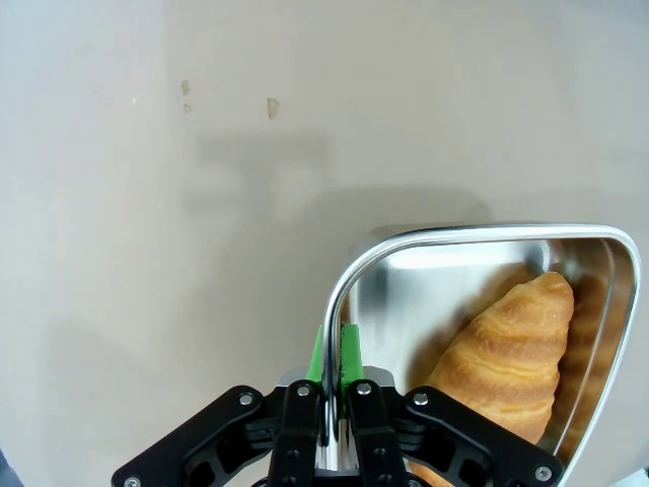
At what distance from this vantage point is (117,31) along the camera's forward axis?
0.194 meters

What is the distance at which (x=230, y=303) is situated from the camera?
22.9cm

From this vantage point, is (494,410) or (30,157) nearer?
(494,410)

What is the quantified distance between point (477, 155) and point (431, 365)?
0.430ft

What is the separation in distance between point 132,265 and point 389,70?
207 mm

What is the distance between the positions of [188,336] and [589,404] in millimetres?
253

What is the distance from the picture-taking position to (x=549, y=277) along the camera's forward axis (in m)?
0.174

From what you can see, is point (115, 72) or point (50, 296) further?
point (50, 296)

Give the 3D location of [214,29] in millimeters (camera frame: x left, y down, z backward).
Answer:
(69, -138, -196)

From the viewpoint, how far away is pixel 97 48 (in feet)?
0.642

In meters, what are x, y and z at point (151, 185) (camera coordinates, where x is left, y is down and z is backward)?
(0.110, -0.040, -0.214)

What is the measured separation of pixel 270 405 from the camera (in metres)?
0.105

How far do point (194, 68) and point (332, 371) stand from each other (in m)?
0.193

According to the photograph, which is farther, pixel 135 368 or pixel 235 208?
pixel 135 368

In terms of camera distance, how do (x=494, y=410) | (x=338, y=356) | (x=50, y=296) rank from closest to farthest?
(x=338, y=356), (x=494, y=410), (x=50, y=296)

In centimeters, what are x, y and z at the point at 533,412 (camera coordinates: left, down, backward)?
(-11.6, 9.1, -16.6)

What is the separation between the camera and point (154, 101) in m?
0.204

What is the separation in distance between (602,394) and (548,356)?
0.041 m

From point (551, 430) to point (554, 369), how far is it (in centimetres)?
4.8

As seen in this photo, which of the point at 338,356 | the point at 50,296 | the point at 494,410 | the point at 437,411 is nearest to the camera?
the point at 437,411

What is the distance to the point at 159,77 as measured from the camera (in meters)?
0.202

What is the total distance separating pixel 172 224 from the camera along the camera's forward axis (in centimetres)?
21.9

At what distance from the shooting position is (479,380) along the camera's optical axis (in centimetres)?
17.0
